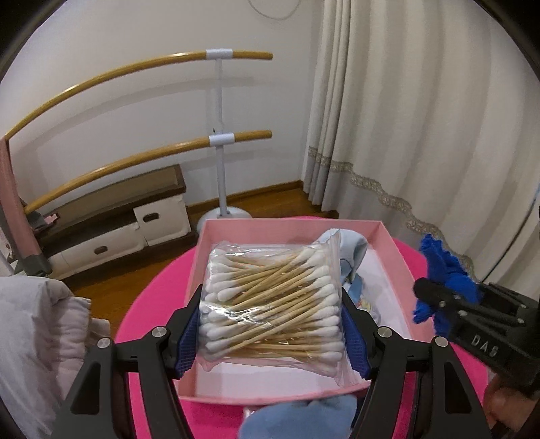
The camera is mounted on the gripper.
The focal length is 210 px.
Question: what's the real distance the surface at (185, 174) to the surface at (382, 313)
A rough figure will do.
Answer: Approximately 135 centimeters.

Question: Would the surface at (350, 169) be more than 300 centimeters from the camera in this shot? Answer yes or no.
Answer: No.

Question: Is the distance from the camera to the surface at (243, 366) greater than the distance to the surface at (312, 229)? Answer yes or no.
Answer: No.

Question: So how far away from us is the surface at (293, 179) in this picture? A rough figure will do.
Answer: Approximately 179 centimeters.

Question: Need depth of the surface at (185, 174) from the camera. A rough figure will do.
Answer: Approximately 127 centimeters.

